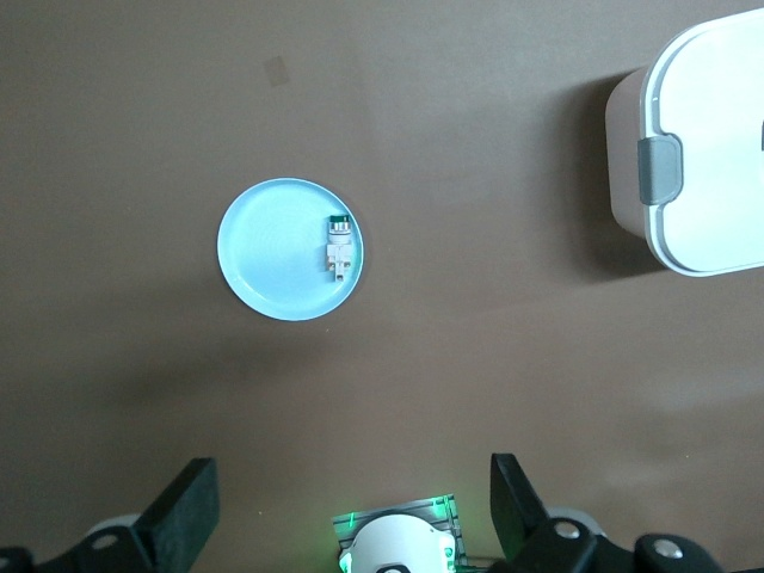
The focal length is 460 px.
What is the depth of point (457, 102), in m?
0.56
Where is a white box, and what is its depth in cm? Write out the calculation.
Pixel: (704, 143)
Edge pixels: (685, 31), (685, 273)
Apparent span = 273 - 31 = 242 px
True span ≈ 22.6 cm
Depth = focal length × true span / apparent span = 460 × 22.6 / 242 = 43.0 cm
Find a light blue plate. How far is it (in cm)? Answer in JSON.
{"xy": [276, 256], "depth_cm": 60.4}
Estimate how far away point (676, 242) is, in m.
0.46
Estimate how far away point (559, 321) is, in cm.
64.2
